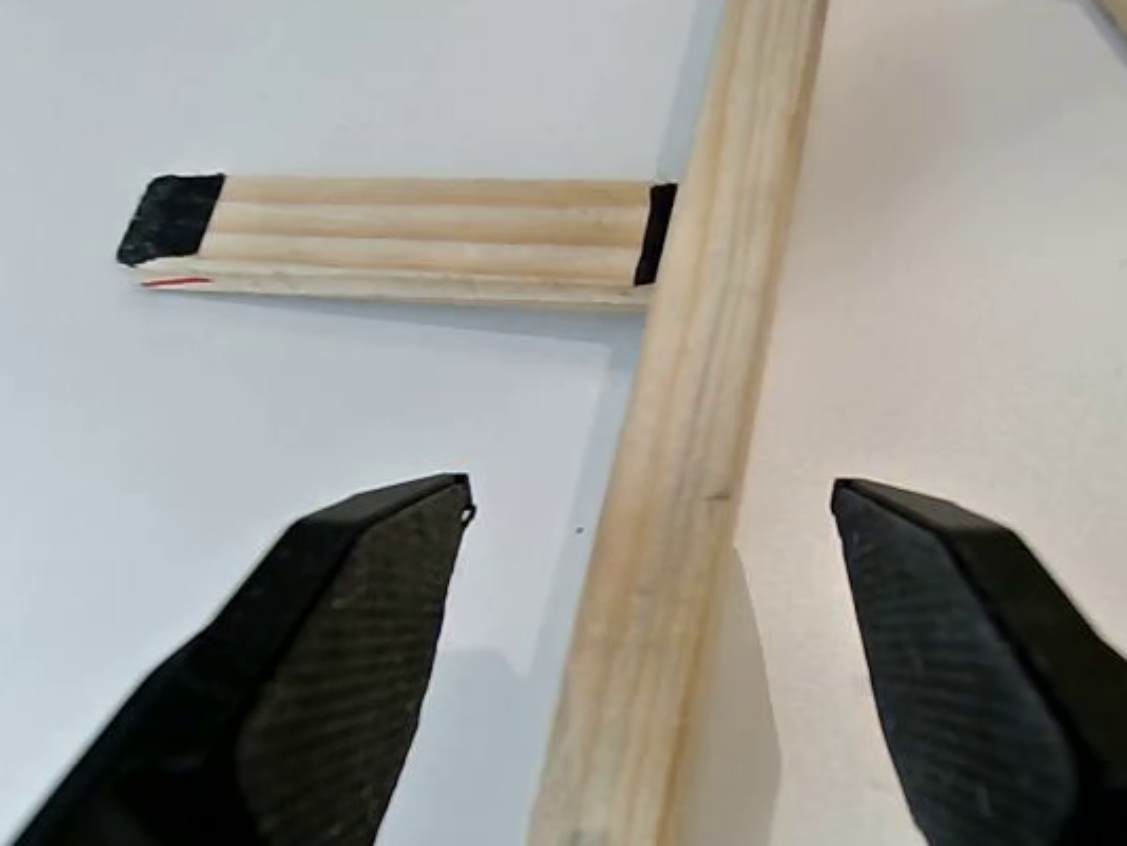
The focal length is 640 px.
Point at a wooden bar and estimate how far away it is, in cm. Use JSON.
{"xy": [602, 828], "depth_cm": 8.8}
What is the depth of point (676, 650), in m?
0.098
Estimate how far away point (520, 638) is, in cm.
12.3
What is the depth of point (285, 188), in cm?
15.0
